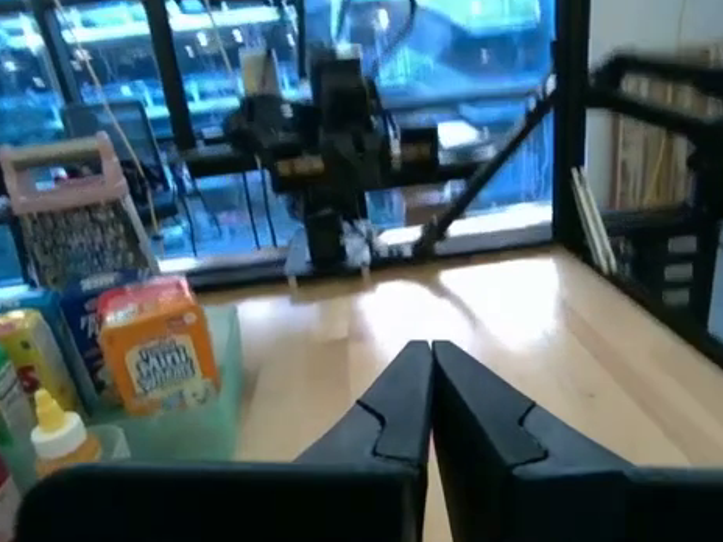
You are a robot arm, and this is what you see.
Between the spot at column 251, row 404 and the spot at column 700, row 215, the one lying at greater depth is the spot at column 700, row 215.
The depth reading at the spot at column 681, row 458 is 34.7 centimetres.
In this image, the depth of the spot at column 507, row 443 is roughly 6.3 centimetres.
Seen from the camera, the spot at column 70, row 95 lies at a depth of 308.9 centimetres.
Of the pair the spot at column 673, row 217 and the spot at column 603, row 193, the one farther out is the spot at column 603, row 193.
